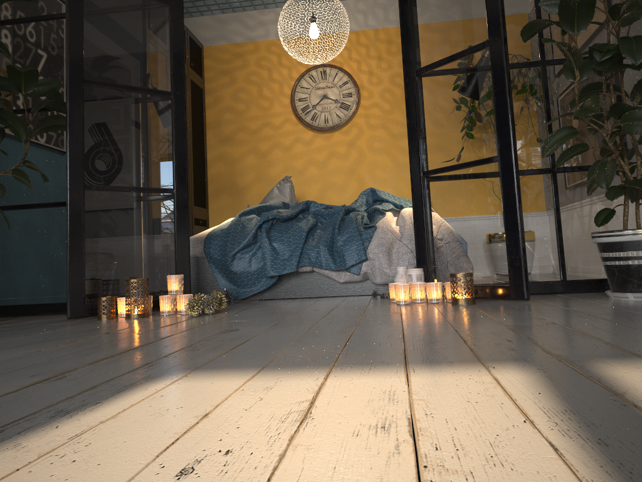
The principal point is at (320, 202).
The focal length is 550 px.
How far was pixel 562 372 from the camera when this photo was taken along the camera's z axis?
40.8 inches

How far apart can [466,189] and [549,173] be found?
0.52 m

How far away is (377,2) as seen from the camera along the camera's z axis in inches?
231

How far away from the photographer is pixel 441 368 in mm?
1121

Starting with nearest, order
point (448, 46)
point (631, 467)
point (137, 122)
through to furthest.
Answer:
point (631, 467) → point (448, 46) → point (137, 122)

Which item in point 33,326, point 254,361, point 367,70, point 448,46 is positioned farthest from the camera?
point 367,70

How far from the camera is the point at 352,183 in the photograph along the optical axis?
5.72 meters

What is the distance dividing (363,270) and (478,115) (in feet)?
3.83

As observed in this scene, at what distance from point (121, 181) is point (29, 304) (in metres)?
0.98

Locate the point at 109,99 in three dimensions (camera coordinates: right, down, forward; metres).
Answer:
(-1.12, -0.55, 2.94)

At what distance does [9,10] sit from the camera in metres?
3.42

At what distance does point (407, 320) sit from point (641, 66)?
1.45 m

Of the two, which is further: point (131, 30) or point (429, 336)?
point (131, 30)

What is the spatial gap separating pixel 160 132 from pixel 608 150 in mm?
2320

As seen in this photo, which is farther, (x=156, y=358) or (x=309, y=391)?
(x=156, y=358)

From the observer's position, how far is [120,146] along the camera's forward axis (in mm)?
2944

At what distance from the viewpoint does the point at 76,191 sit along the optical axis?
2774 mm

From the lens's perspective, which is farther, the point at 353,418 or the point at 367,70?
the point at 367,70

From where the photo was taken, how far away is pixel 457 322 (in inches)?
72.8

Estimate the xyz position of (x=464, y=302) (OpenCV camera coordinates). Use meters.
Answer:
(0.64, 0.44, 2.47)

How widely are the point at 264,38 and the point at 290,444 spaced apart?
5.71 metres

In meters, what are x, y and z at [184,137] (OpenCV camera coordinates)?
(-0.78, -0.38, 3.17)

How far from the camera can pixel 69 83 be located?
2811 mm
